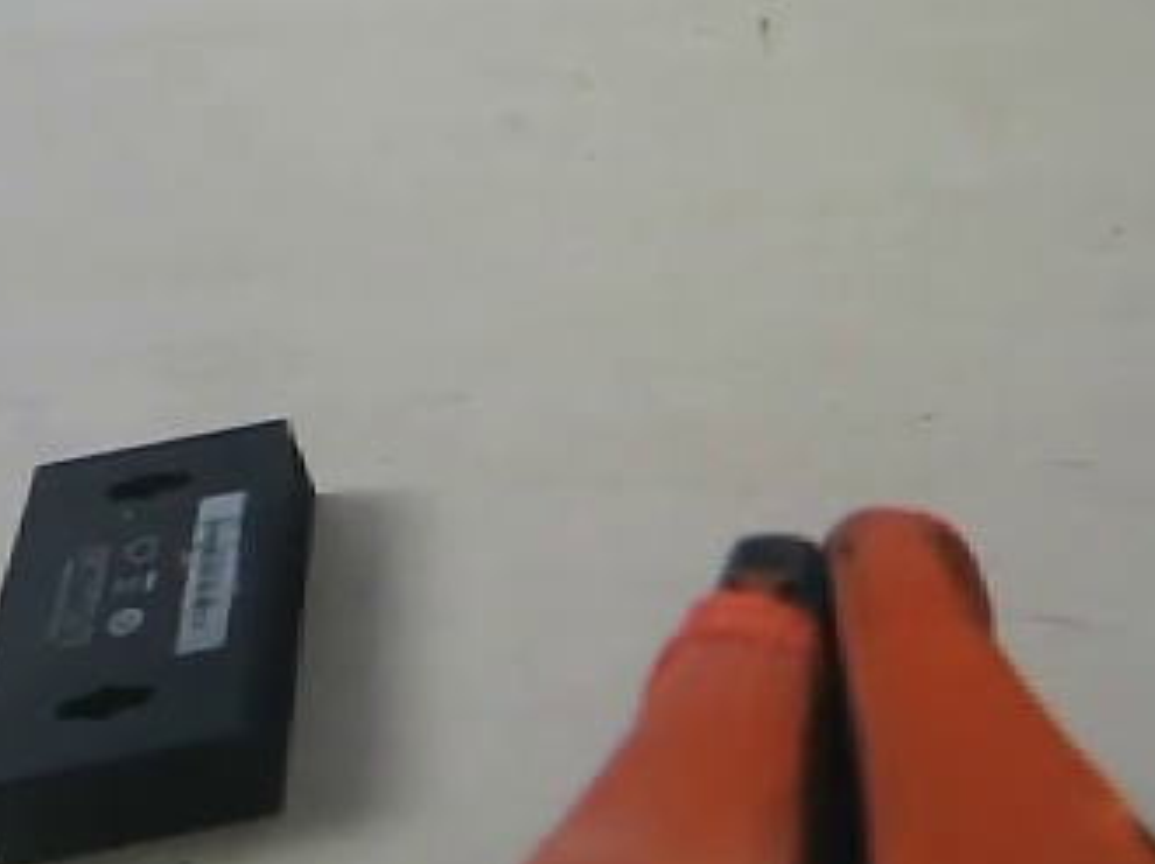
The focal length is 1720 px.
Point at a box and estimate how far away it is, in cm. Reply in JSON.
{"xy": [141, 641], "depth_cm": 32.4}
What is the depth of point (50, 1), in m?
0.600
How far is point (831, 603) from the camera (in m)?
0.104
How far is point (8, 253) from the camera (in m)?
0.479
